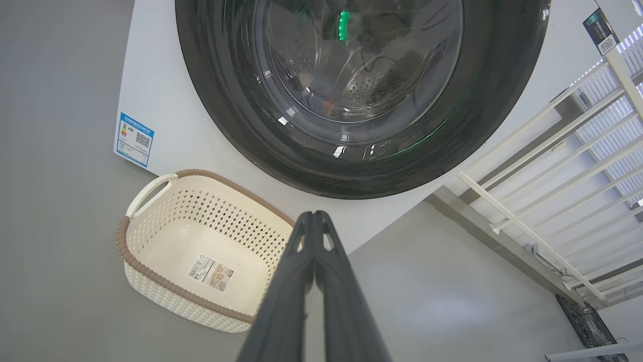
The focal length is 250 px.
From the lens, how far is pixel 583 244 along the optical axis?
4.411ft

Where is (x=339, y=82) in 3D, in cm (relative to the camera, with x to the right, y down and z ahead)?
(3.0, -14.8, 38.8)

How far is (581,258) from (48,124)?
2.363 m

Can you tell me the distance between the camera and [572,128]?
105.0 cm

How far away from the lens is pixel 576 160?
45.19 inches

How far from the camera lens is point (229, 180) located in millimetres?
502

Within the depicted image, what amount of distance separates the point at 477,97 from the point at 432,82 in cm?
6.4

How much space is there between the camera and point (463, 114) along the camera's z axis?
34.7 cm

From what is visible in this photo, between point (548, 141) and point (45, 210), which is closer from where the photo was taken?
point (45, 210)

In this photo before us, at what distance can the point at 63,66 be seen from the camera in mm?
573

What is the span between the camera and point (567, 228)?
51.82 inches

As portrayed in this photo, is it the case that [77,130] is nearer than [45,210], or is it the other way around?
[45,210]

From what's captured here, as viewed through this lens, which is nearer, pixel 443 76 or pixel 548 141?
pixel 443 76

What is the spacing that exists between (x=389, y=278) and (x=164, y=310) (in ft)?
1.956

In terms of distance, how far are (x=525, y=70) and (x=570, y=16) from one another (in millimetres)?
94

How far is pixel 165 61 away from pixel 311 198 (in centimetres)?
34.6

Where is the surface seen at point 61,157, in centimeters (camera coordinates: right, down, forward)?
(-49.5, -3.5, 44.6)

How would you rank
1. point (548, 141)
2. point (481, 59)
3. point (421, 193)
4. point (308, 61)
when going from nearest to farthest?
point (481, 59), point (308, 61), point (421, 193), point (548, 141)

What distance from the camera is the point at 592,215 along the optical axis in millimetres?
1244

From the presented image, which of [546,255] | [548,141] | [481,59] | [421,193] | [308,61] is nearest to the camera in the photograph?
[481,59]

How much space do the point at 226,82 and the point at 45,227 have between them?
0.373 meters

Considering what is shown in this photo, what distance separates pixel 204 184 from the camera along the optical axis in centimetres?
47.6

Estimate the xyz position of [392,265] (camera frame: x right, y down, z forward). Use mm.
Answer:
(236, 295, 799)
